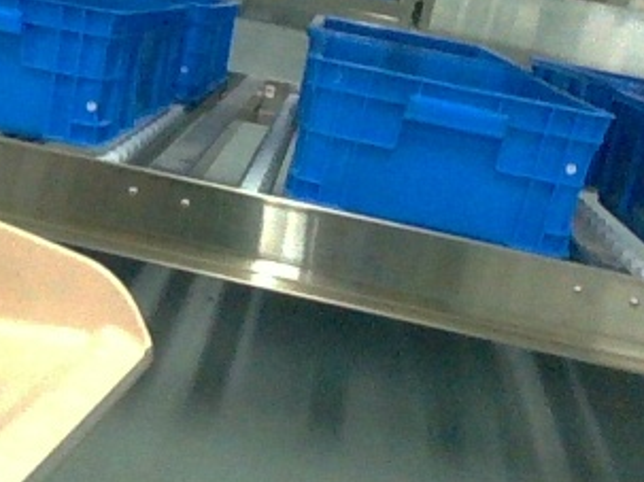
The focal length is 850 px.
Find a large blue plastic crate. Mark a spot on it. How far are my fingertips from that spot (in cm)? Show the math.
Where the fingertips would meet: at (299, 390), depth: about 10.1 cm
Large blue plastic crate: at (428, 132), depth: about 87.1 cm
Forward = object depth - fingertip depth = 87.1 - 10.1 = 77.0 cm
Right of the fingertips: about 20.0 cm
Down from the fingertips: about -9.1 cm
Total distance = sqrt(forward^2 + right^2 + down^2) = sqrt(77.0^2 + 20.0^2 + (-9.1)^2) = 80.1 cm
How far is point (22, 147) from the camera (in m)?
0.87
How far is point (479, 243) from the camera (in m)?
0.84
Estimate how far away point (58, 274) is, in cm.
33.0
